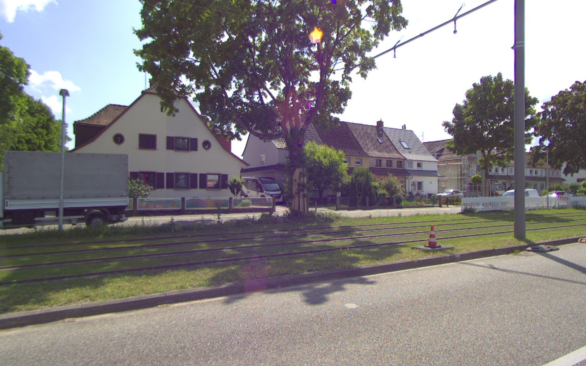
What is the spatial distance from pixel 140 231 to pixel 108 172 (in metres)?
2.86

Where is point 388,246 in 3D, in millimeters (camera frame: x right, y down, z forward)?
(2357, 1516, 8820)

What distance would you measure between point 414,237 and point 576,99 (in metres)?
35.0

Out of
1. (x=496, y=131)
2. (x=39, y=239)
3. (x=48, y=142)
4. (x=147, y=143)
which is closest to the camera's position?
(x=39, y=239)

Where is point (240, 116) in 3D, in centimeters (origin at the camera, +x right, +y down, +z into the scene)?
(-250, -304, 1703)

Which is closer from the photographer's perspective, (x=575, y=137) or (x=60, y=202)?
(x=60, y=202)

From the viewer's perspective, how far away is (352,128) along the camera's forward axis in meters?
47.3

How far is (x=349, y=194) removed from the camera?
29939mm

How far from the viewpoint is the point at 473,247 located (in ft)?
28.4

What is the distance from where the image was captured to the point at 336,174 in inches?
1368

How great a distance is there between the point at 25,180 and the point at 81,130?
1609cm

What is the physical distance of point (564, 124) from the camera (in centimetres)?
3652

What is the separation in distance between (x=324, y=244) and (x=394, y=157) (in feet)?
130

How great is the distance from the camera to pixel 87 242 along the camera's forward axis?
384 inches

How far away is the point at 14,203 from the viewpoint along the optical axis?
11.7 meters

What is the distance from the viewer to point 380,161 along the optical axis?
149ft

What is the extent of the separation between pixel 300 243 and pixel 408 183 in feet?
135

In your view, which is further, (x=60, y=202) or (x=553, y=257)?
(x=60, y=202)

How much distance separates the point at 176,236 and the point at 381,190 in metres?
24.1

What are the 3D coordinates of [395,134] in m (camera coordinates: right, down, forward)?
(14.76, -6.62, 51.35)

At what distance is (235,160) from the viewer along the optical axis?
30686mm

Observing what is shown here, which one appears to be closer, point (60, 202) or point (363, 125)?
point (60, 202)

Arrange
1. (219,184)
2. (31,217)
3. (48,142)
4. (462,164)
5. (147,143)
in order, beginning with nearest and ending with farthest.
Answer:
(31,217) → (147,143) → (219,184) → (48,142) → (462,164)
